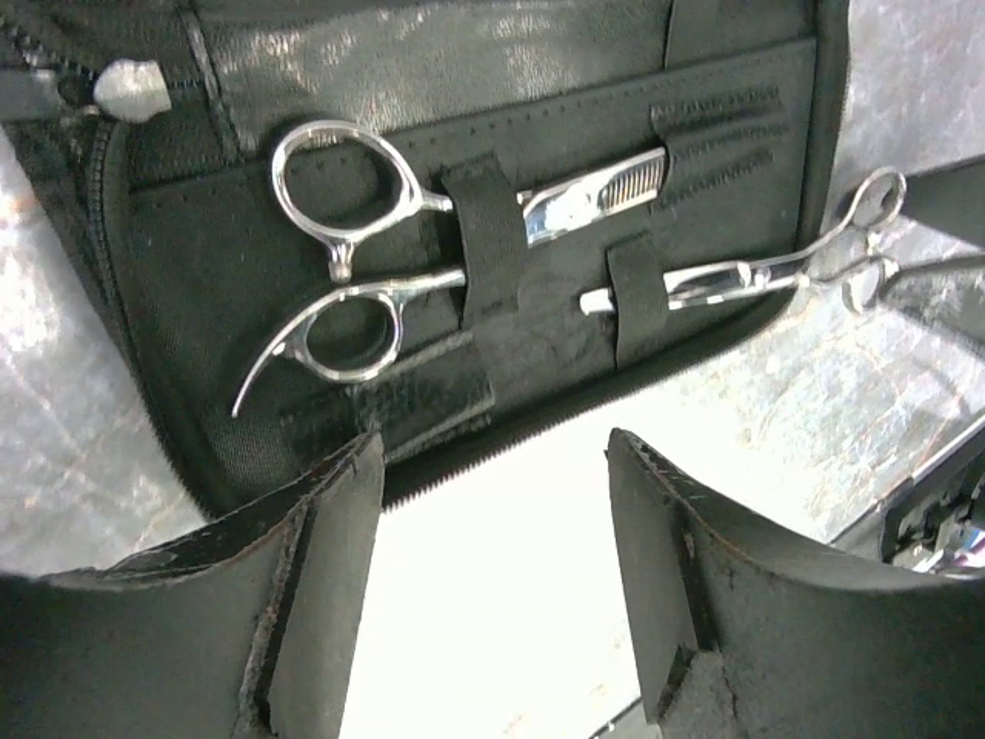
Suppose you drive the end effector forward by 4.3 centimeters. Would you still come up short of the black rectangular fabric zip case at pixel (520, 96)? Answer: yes
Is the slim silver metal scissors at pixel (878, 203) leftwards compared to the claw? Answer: no
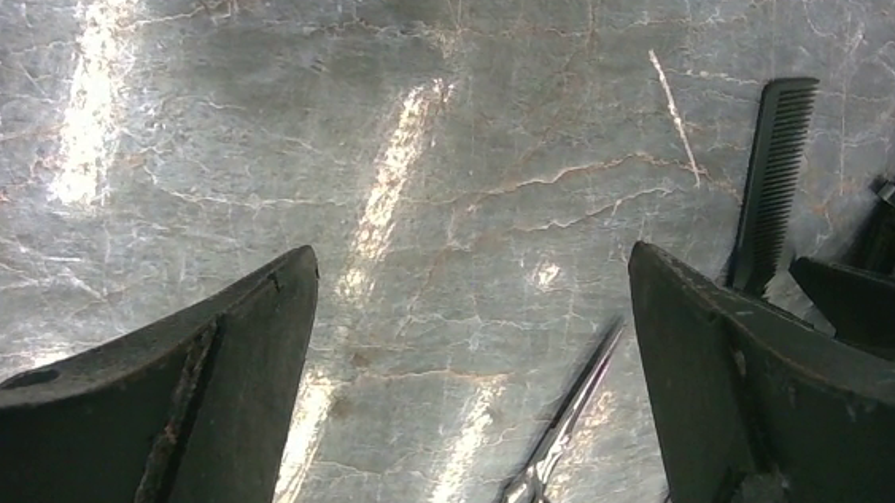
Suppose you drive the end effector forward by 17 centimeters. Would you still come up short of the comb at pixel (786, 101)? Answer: no
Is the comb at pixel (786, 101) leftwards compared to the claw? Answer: no
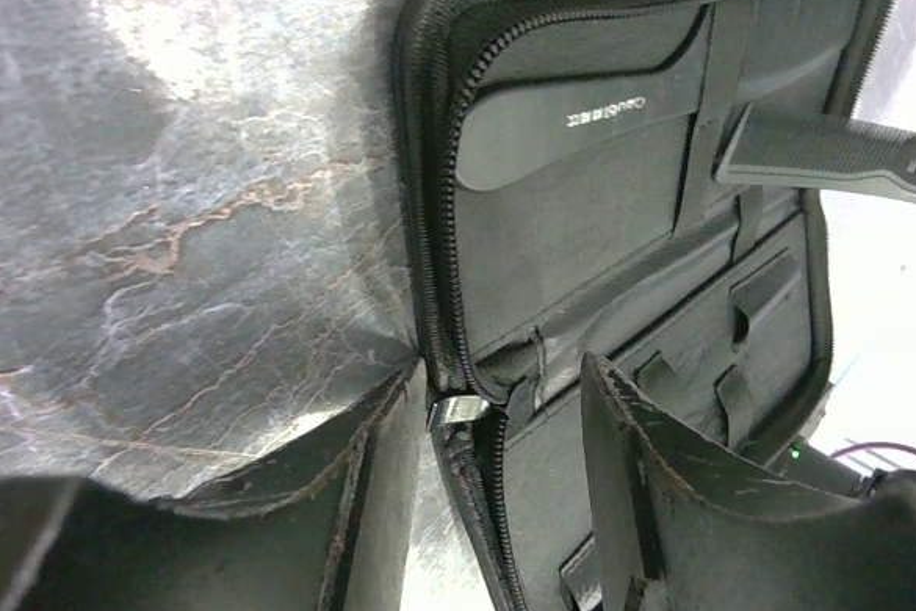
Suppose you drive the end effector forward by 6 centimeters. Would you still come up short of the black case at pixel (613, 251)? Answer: no
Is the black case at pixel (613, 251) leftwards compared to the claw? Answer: no
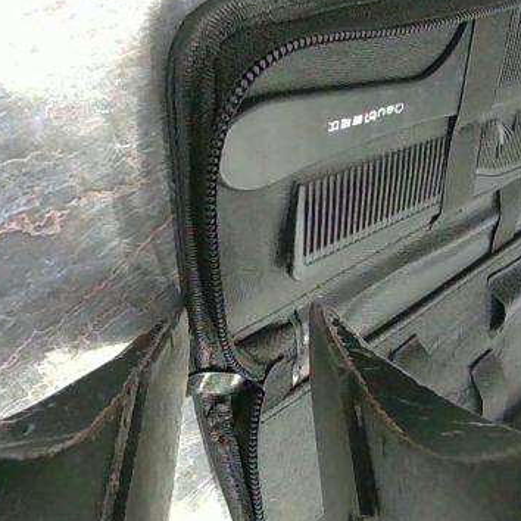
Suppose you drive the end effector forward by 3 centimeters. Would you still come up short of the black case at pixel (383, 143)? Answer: yes
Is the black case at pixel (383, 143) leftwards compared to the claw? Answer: no
